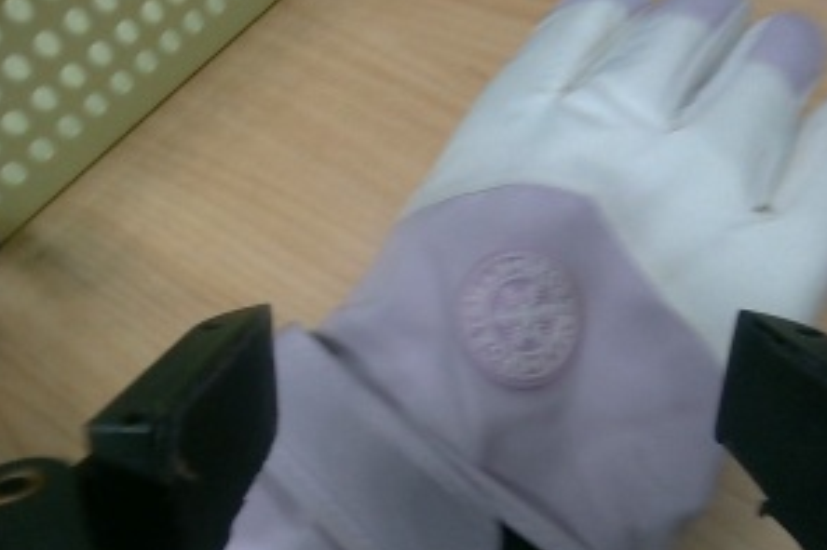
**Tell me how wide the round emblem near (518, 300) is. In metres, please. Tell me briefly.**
The width of the round emblem near (518, 300) is 0.026 metres.

